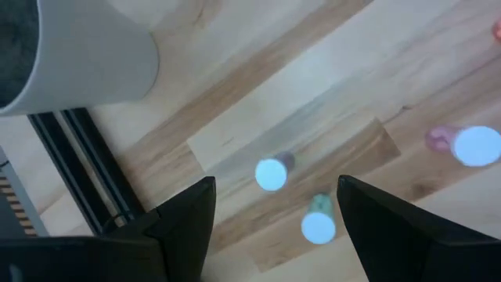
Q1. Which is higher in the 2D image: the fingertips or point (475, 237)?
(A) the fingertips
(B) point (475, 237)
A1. A

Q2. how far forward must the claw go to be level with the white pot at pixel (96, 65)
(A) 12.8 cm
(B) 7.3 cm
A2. A

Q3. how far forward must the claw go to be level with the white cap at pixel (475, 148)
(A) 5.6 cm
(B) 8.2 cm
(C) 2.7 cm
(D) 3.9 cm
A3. A

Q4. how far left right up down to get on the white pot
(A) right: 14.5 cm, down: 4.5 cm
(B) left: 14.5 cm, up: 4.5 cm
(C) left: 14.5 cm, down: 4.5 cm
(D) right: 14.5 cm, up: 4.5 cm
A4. B

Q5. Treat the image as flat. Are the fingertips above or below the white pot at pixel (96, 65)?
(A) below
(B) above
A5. A

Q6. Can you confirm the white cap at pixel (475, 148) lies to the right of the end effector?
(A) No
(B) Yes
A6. B

